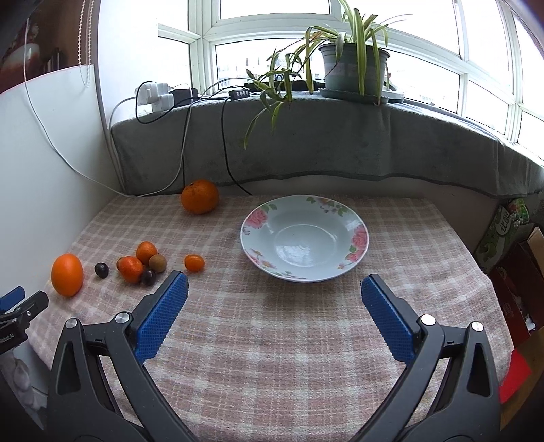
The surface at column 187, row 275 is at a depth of 27 centimetres.
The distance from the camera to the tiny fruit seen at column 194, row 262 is 27 centimetres.
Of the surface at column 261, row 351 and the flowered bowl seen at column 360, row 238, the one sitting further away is the flowered bowl seen at column 360, row 238.
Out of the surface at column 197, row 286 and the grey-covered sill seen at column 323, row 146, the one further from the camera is the grey-covered sill seen at column 323, row 146.
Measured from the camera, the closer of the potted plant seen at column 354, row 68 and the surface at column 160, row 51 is the potted plant seen at column 354, row 68.
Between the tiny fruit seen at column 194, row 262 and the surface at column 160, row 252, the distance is 8 centimetres.
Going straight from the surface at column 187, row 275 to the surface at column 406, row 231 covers 37 centimetres.
